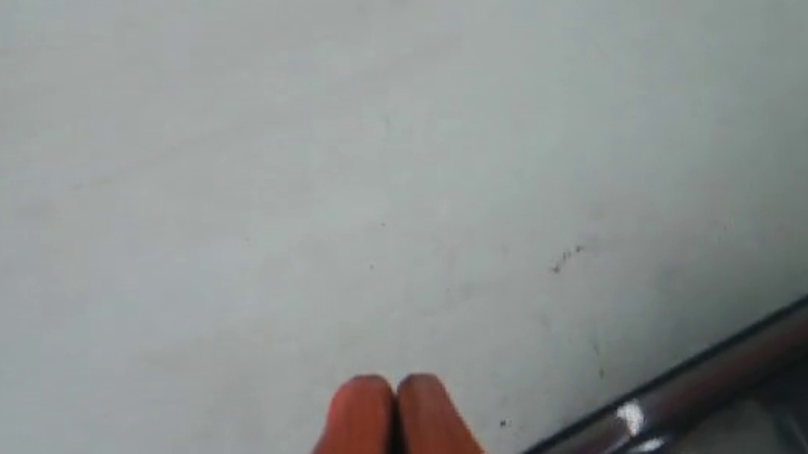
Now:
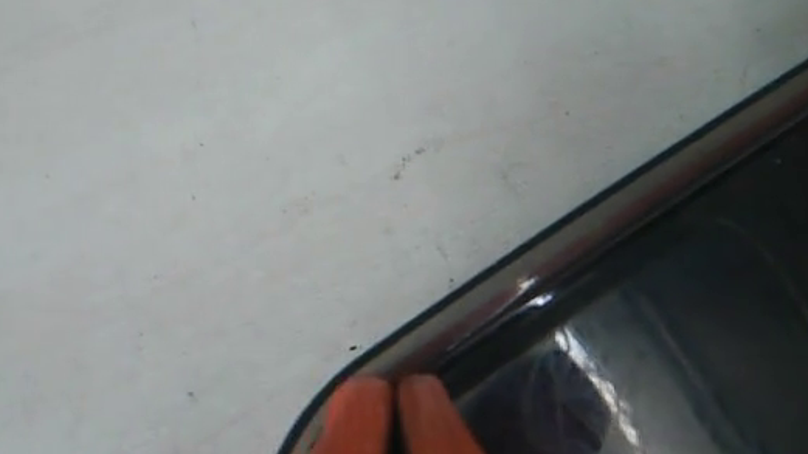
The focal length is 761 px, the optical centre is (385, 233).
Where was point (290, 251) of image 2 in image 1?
[452, 328]
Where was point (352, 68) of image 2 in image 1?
[523, 167]
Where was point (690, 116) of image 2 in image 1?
out of view
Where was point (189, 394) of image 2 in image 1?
hidden
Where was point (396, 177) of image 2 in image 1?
[556, 270]
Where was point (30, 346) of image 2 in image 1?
[218, 385]
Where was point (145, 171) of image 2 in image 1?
[331, 240]
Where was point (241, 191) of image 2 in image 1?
[413, 268]
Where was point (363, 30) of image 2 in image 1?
[537, 133]
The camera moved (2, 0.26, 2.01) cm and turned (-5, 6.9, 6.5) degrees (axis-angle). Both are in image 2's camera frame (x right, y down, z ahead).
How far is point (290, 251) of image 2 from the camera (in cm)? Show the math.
Match in image 1: (452, 328)
Lens distortion: small
Corrected for the turn = (452, 328) rotated by (5, -6.9, -6.5) degrees = (367, 258)
Disparity in x = 367 − 290 = 77 px
Pixels from centre = 367 − 385 = -18 px
Depth = (focal length × move right − pixels from centre × move ahead) ÷ disparity = (761 × 2 − (-18) × 2.01) ÷ 77 = (1522 − (-36.18)) ÷ 77 = 1558.18 ÷ 77 = 20.2 cm
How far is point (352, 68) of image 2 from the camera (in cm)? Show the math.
Match in image 1: (523, 167)
Lens distortion: small
Corrected for the turn = (523, 167) rotated by (5, -6.9, -6.5) degrees = (419, 91)
Disparity in x = 419 − 352 = 67 px
Pixels from centre = 419 − 385 = 34 px
Depth = (focal length × move right − pixels from centre × move ahead) ÷ disparity = (761 × 2 − 34 × 2.01) ÷ 67 = (1522 − 68.34) ÷ 67 = 1453.66 ÷ 67 = 21.7 cm
